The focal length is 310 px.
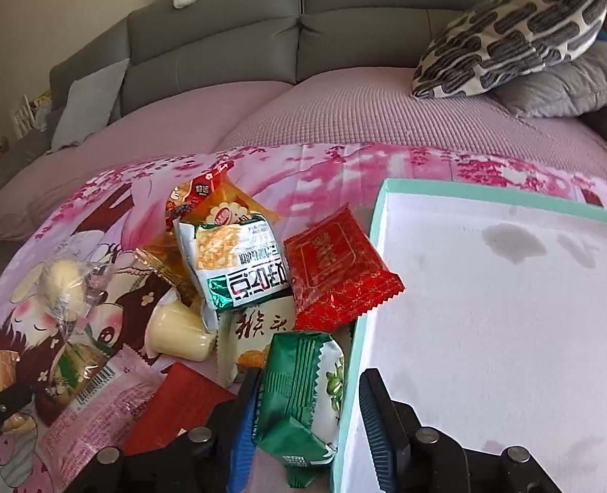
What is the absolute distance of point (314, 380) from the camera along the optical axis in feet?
0.321

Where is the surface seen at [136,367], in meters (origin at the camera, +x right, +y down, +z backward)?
(-0.106, 0.072, -0.165)

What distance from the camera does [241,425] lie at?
76 mm

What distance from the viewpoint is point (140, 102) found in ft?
3.311

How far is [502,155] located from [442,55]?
0.760ft

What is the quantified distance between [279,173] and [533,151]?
1.089 feet

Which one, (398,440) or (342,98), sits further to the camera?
(342,98)

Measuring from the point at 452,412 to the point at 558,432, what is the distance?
0.219 feet

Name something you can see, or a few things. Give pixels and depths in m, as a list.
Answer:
- red foil packet (340, 270): 0.167 m
- small yellow jelly cup (179, 332): 0.171 m
- barcode (96, 382): 0.145 m
- green-and-white biscuit packet (307, 400): 0.093 m

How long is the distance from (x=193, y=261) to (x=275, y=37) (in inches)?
37.49

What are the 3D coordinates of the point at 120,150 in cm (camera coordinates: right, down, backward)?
(-42.5, -24.1, -62.5)

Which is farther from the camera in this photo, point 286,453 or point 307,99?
point 307,99

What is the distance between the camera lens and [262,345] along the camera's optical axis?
6.31 inches

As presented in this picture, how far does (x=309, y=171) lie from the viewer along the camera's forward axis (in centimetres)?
32.7

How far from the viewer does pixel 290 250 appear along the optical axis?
0.230 meters

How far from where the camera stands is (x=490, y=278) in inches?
7.38

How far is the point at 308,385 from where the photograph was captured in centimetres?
9.7

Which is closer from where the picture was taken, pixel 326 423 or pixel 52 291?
pixel 326 423
